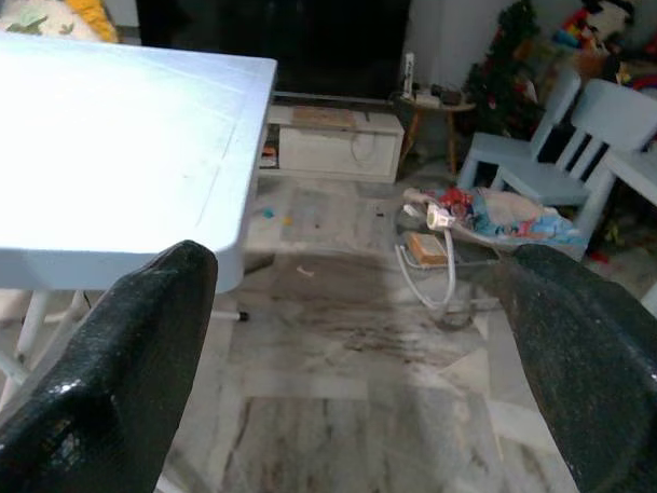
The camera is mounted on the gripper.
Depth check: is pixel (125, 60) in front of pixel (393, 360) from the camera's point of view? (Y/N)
Y

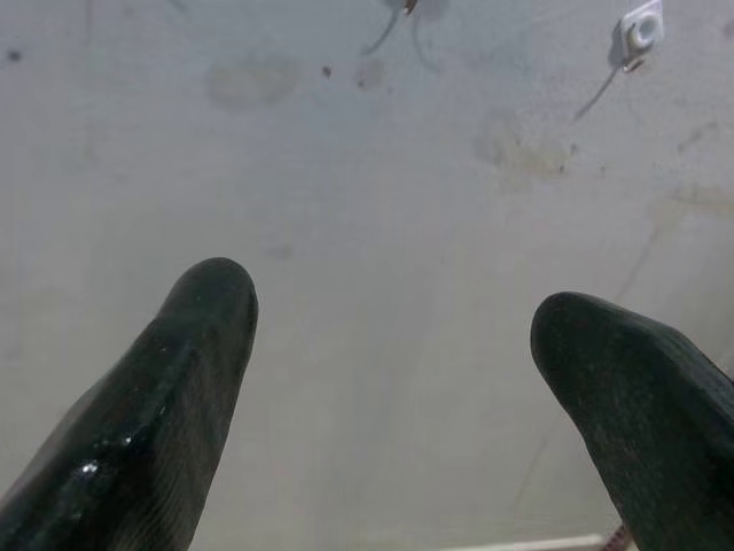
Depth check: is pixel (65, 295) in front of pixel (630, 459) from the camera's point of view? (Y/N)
N

